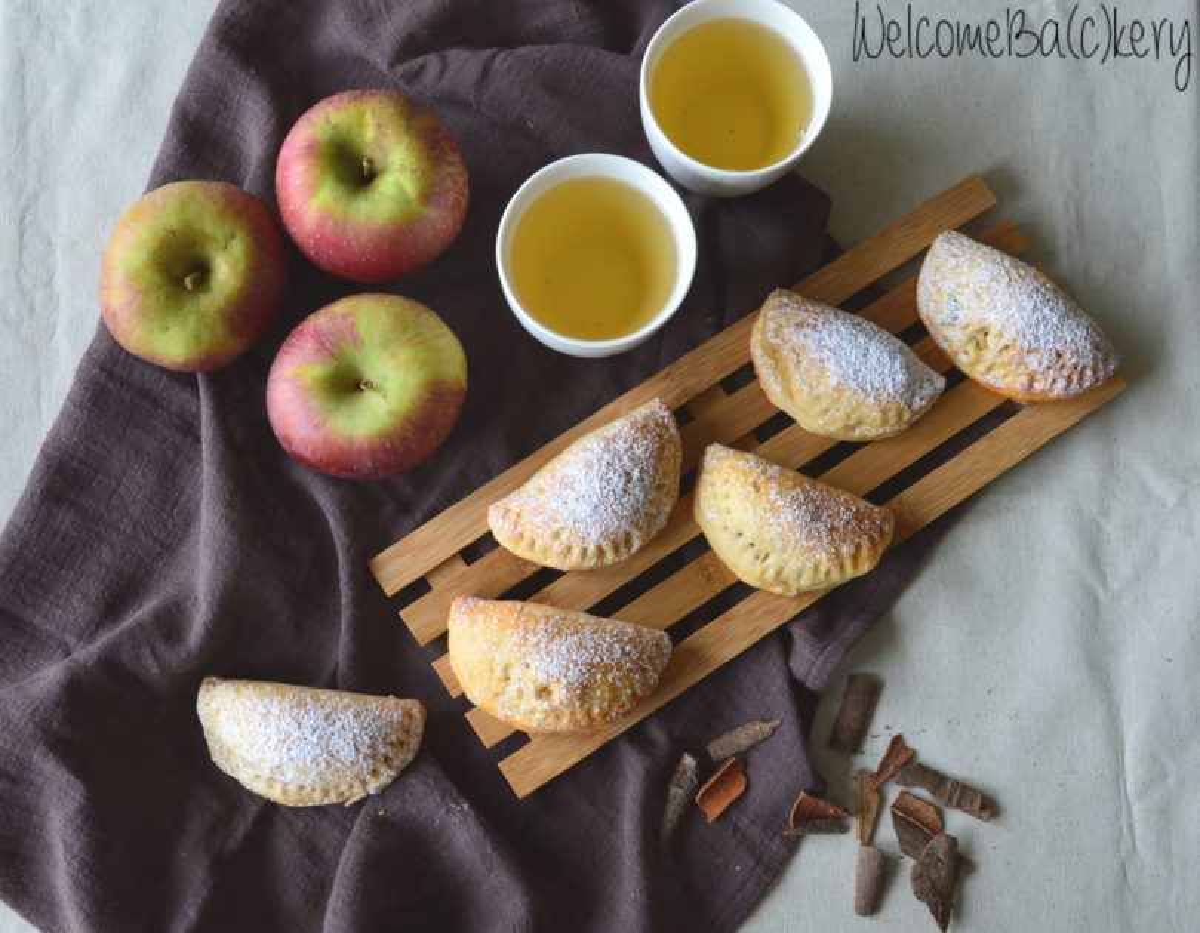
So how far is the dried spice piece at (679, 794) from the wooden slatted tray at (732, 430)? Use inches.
About 5.6 in apart.

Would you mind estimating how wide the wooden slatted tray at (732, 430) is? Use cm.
I'd put it at 10.7 cm.

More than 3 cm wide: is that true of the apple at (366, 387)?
Yes.

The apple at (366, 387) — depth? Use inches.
24.9 in, roughly.

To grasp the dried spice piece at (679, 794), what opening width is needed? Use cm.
Best guess: 1.0 cm.

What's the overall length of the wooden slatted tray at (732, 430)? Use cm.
Around 28.1 cm, longest side.

